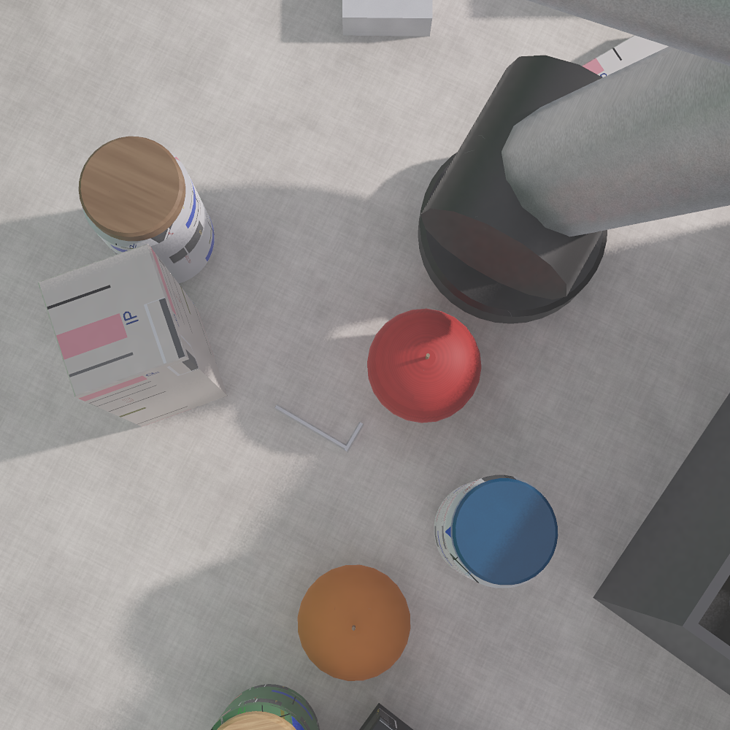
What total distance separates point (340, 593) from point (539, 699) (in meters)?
0.177

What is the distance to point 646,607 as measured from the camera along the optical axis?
2.108 ft

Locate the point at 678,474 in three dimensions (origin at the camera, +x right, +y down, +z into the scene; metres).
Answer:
(0.231, 0.081, 0.783)

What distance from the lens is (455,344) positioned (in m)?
0.735

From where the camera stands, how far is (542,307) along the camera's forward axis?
0.777m

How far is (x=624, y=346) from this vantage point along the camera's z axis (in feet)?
2.650

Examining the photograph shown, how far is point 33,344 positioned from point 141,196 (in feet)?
0.618

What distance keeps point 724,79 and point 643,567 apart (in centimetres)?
37.5

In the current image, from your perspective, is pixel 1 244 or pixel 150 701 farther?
pixel 1 244

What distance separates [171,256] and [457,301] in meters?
0.212

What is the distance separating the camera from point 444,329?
738 millimetres

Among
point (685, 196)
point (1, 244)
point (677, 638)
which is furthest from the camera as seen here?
point (1, 244)

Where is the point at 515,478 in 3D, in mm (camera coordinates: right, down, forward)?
(96, 72, 678)

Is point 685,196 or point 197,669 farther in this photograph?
point 197,669

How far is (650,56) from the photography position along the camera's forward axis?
0.522 m

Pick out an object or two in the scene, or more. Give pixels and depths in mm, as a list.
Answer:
- jar (147, 204): 683 mm

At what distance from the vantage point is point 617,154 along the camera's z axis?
51.6 cm

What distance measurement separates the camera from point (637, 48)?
0.816 metres
